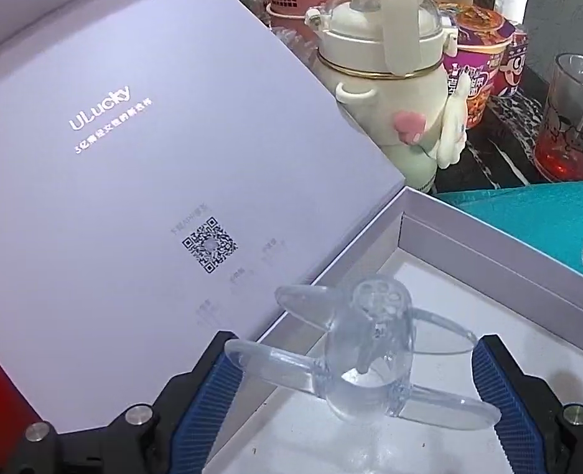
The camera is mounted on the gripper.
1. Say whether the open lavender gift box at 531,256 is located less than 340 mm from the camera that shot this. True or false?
true
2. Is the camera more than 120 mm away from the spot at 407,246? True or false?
true
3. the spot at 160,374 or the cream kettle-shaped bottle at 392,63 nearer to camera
the spot at 160,374
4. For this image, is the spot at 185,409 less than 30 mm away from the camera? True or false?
false
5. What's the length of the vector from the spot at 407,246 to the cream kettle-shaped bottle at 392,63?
118 mm
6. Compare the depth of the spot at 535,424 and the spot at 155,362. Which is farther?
the spot at 155,362
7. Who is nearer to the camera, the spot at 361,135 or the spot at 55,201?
the spot at 55,201
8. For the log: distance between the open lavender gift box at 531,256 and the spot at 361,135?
117 mm
